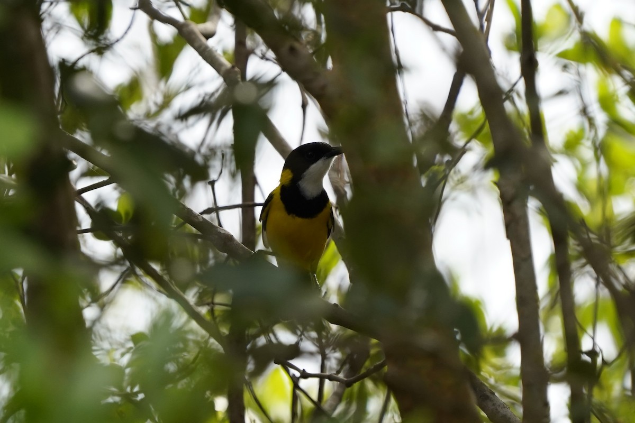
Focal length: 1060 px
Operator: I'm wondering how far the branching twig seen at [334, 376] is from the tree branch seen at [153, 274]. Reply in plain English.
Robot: About 0.285 meters, straight-line.
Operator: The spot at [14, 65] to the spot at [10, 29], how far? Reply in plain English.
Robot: 0.022 meters or so.
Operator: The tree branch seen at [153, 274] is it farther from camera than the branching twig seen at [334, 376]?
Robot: no
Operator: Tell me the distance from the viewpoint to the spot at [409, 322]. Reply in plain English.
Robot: 0.681 meters from the camera.
